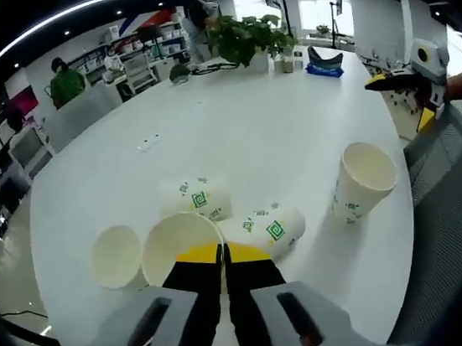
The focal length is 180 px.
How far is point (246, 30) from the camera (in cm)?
57.0
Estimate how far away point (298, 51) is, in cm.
67.6
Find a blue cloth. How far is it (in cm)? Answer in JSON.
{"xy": [314, 69], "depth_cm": 63.3}
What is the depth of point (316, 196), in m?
0.230
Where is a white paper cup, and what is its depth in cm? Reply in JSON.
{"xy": [204, 197], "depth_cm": 20.9}
